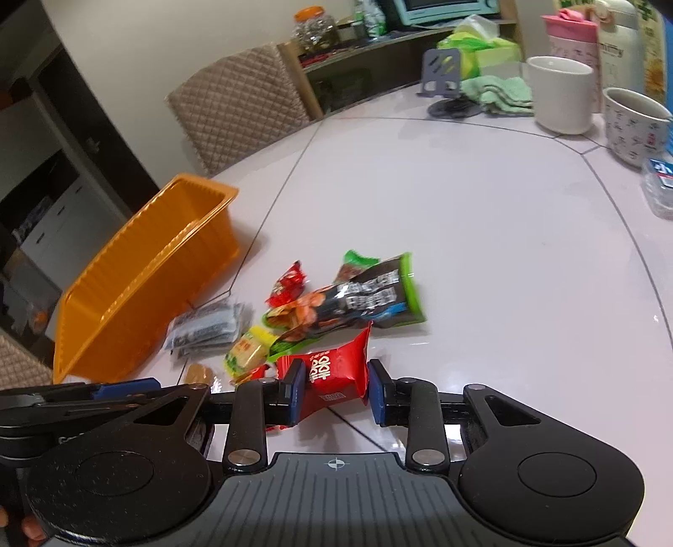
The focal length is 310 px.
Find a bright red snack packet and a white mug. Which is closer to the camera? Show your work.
Bright red snack packet: pixel (288, 287), depth ≈ 24.4 cm
White mug: pixel (562, 84), depth ≈ 21.4 cm
Depths: 21.4 < 24.4
Closer to the camera: white mug
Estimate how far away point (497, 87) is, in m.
0.32
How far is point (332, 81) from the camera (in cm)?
112.3
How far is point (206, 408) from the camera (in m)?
0.08
